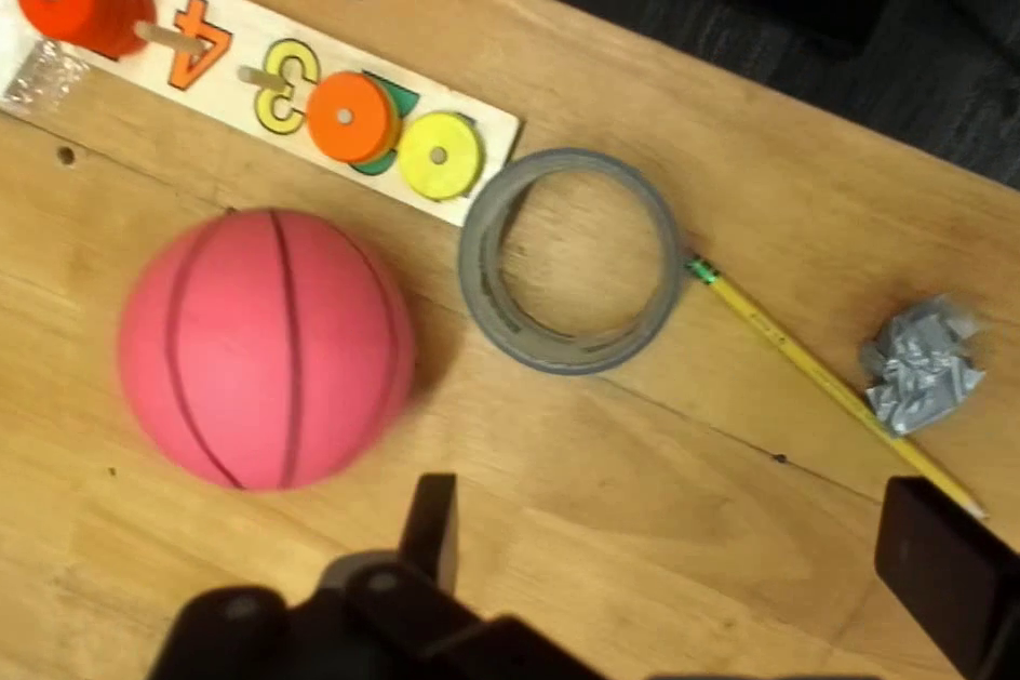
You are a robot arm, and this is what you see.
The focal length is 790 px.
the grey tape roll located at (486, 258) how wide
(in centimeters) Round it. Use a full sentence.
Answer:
The grey tape roll located at (486, 258) has a width of 9 cm.
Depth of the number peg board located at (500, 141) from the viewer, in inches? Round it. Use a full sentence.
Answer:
In this image, the depth of the number peg board located at (500, 141) is roughly 14 in.
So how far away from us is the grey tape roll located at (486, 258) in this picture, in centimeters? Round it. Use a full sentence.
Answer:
In camera coordinates, the grey tape roll located at (486, 258) has a depth of 34 cm.
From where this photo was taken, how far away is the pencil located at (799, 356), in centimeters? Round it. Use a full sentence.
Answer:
Relative to the camera, the pencil located at (799, 356) sits at a depth of 35 cm.
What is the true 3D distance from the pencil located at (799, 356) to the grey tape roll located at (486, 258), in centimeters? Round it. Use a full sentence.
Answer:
As the crow flies, the pencil located at (799, 356) to the grey tape roll located at (486, 258) is 14 cm.
